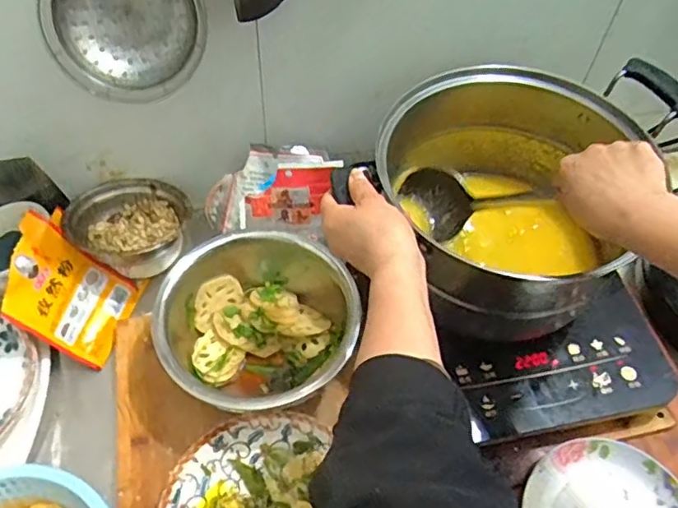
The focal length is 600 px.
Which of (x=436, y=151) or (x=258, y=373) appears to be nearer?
(x=258, y=373)

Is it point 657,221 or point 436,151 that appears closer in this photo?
point 657,221

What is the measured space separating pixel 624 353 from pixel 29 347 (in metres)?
0.664

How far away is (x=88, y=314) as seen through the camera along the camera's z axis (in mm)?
714

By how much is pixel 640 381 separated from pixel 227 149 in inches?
22.69

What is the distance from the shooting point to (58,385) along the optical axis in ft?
2.300

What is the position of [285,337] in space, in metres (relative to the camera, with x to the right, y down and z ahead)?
(-0.062, 0.096, 0.684)

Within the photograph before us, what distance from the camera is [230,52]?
28.95 inches

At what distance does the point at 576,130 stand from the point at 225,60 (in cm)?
43.4

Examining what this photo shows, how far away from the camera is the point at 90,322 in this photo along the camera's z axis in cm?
71.3

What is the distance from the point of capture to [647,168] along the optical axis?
47.3 centimetres

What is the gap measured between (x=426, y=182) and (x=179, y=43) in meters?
0.344

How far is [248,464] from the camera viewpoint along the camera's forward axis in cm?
61.7

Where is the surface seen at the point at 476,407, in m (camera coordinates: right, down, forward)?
(0.145, 0.161, 0.627)

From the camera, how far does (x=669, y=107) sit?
2.023 ft

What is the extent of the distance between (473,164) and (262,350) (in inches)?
14.31

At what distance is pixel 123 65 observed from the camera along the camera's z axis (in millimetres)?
531

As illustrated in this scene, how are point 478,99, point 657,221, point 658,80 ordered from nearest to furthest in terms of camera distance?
1. point 657,221
2. point 658,80
3. point 478,99

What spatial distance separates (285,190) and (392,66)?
21.5 cm

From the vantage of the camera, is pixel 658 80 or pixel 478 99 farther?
pixel 478 99

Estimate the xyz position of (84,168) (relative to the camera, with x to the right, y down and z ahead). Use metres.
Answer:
(-0.319, -0.107, 0.748)

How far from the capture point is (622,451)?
0.627 meters

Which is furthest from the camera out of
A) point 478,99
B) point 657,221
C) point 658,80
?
point 478,99
